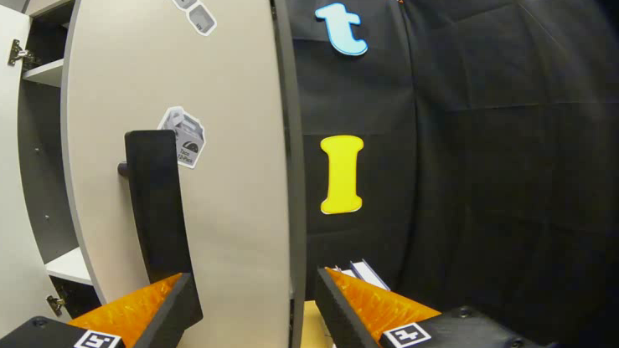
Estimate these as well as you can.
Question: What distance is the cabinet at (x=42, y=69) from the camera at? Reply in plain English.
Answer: About 0.269 m from the camera.

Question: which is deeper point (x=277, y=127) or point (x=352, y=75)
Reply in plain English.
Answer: That's point (x=352, y=75).

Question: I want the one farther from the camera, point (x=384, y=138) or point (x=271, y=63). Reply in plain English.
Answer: Point (x=384, y=138), it's more distant.

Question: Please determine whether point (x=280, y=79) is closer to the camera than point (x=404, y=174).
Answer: Yes.

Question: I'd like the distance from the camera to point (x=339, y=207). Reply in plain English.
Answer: Around 0.989 m.

